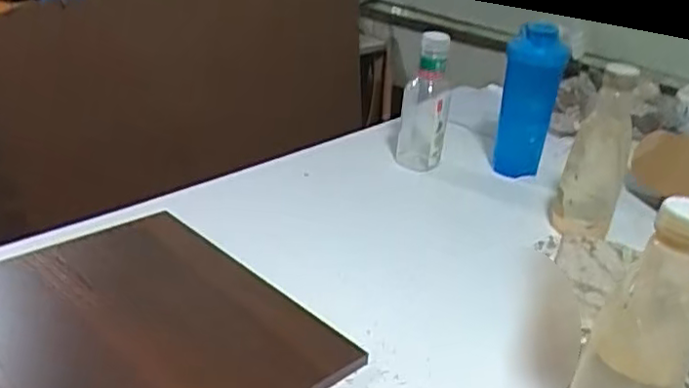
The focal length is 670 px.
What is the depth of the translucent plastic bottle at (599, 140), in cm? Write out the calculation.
Edges: (626, 64), (573, 234)
True size ≈ 21.3 cm
Size in the image = √((626 − 573)² + (234 − 64)²) = 178 px
Distance from the camera = focal length × true size ÷ size in the image = 670 × 21.3 ÷ 178 = 80.2 cm
